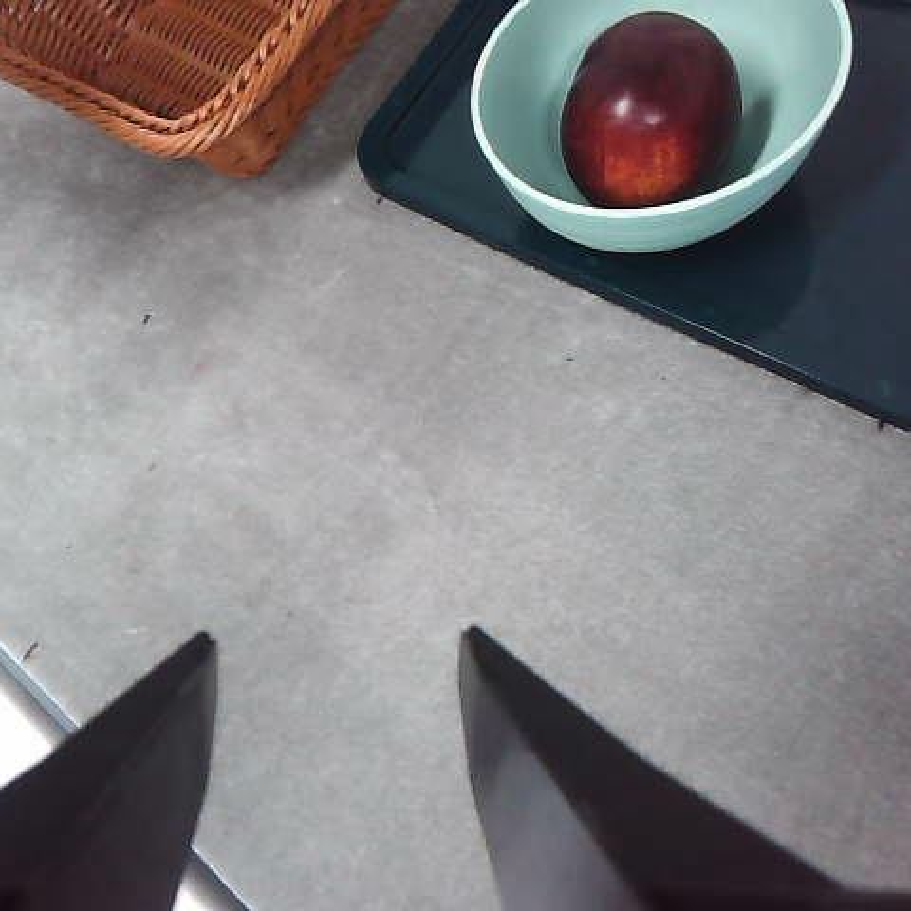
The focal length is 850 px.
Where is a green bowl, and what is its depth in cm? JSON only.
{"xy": [526, 164], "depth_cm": 32.0}
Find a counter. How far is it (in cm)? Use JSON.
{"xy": [279, 456], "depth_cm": 35.3}
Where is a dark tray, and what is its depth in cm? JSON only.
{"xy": [851, 321], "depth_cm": 29.0}
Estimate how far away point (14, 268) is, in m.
0.453
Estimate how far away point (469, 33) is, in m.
0.398
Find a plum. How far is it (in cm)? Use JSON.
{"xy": [648, 107], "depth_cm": 28.4}
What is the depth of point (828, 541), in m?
0.272
